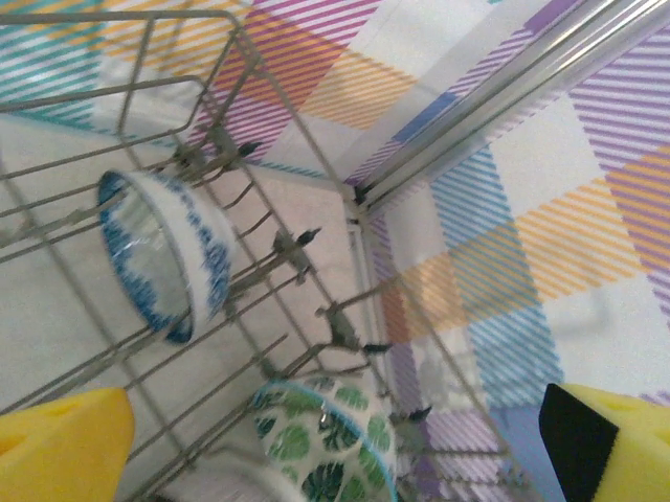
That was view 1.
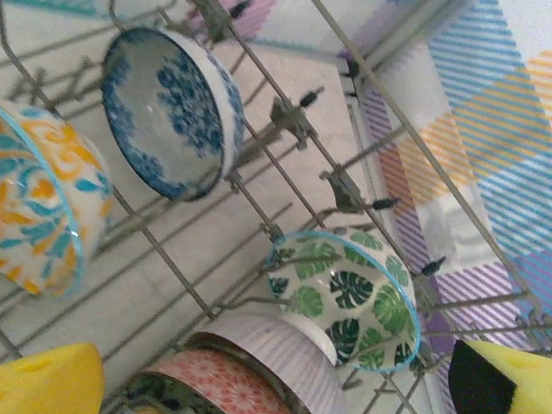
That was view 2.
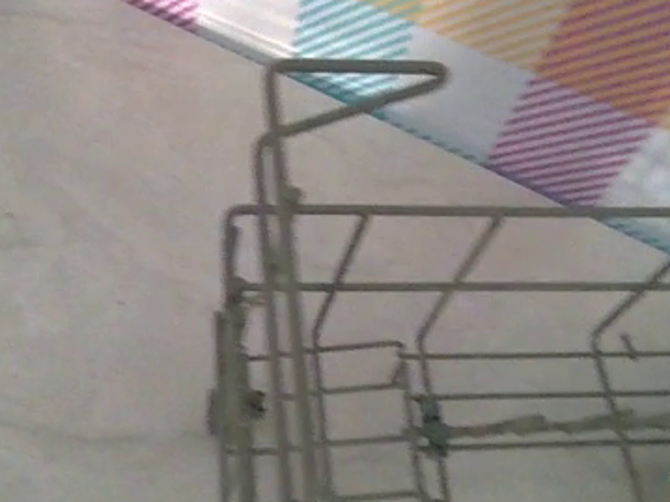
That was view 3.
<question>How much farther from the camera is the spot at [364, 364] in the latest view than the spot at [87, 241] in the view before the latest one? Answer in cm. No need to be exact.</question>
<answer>26 cm</answer>
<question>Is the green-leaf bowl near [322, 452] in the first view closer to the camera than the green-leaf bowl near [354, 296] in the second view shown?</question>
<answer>Yes</answer>
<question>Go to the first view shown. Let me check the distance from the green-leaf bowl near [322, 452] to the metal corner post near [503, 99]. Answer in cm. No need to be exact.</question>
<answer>36 cm</answer>
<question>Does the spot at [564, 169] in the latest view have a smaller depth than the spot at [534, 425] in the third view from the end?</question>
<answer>No</answer>
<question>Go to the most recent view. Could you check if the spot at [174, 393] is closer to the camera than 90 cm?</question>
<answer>Yes</answer>
